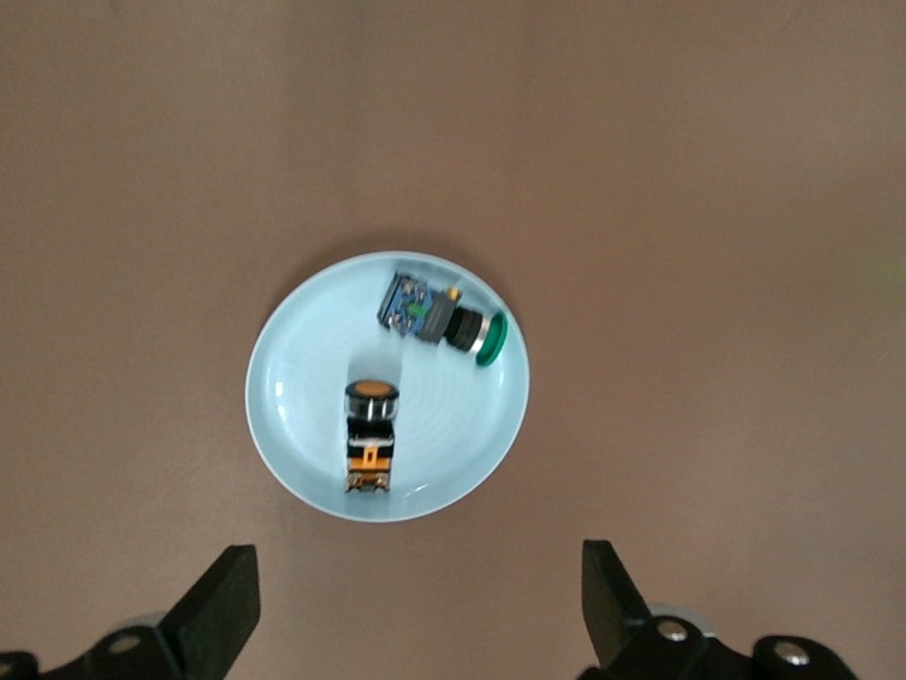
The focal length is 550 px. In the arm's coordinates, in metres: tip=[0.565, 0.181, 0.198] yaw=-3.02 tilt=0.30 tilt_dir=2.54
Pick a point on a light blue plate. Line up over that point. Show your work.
Light blue plate: at (322, 340)
Spot straight below the gripper: (368, 353)
Error right in the image ≈ -0.030 m
Error up in the image ≈ 0.012 m
Image right, in the arm's axes = (cos(yaw), sin(yaw)) = (cos(-3.02), sin(-3.02)) = (-0.993, -0.121)
Image up, in the arm's axes = (-sin(yaw), cos(yaw)) = (0.121, -0.993)
Move = error right × image right + error up × image up = -0.030 × (-0.993, -0.121) + 0.012 × (0.121, -0.993) = (0.031, -0.008) m
Goal = tip + move = (0.565, 0.181) + (0.031, -0.008) = (0.596, 0.173) m
Length of the move = √(0.031² + (-0.008)²) = 0.032 m
Lined up already (within 0.02 m)? 0.032 ≥ 0.02, so no
